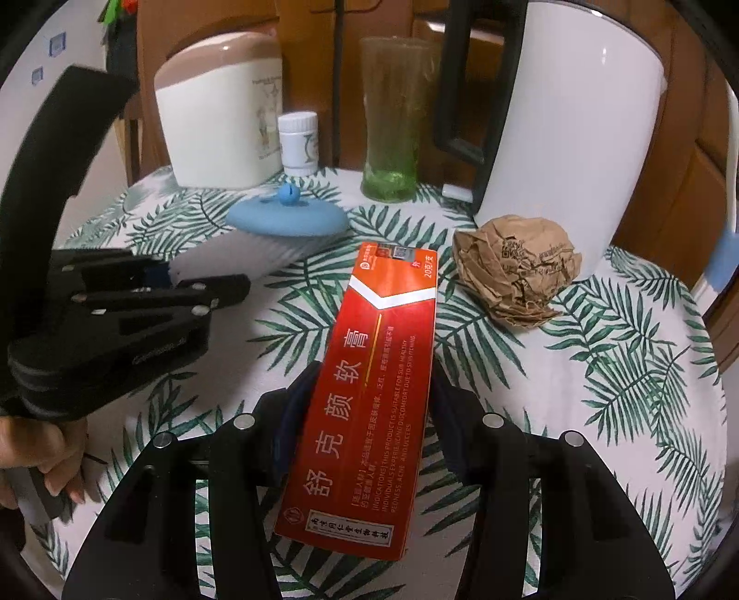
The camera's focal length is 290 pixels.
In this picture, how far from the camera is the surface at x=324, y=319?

6.4 in.

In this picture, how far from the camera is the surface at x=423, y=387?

3.7 in.

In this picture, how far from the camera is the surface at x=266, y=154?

10.6 in.

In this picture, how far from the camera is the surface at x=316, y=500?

2.7 in.

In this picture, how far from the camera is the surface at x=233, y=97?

7.8 in.

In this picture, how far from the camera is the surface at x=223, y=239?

6.3 in.

